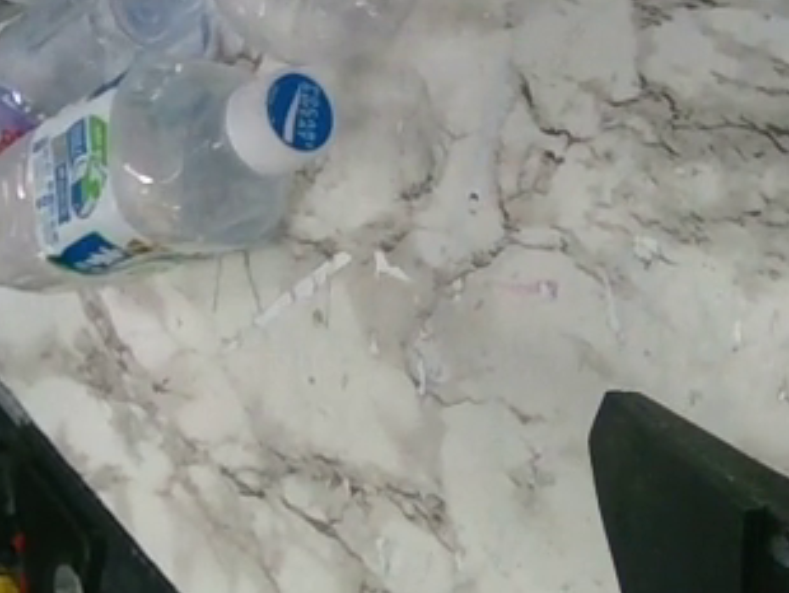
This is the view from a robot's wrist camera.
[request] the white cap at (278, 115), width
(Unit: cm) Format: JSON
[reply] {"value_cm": 3}
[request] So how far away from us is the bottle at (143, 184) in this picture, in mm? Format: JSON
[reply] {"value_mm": 357}
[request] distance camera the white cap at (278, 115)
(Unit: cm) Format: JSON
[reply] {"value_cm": 33}
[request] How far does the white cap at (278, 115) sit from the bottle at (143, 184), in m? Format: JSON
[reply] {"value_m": 0.05}
